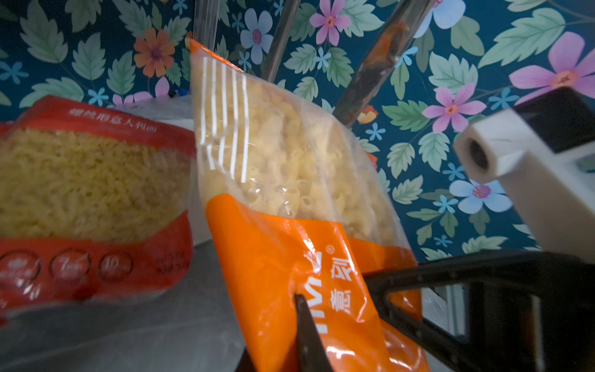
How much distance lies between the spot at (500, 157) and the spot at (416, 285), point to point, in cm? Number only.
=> 7.5
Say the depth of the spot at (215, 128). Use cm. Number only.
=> 10.8
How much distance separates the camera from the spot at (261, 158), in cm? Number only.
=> 11.7
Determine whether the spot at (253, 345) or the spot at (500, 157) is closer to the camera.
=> spot at (253, 345)
